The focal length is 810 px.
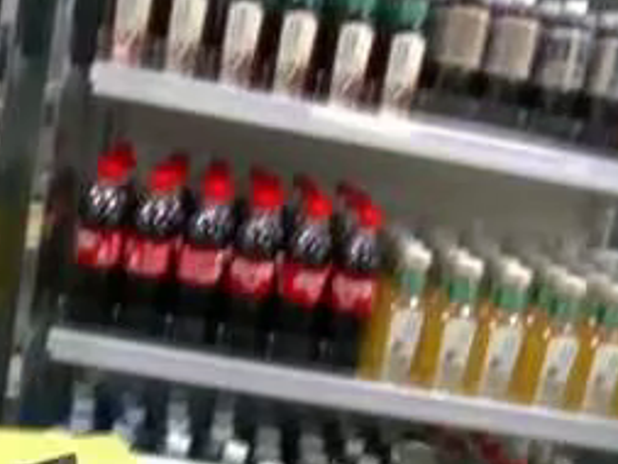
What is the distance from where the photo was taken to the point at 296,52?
81.8 centimetres

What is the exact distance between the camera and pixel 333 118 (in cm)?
80.7

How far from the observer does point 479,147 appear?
827 mm

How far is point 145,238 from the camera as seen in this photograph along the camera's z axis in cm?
78.4
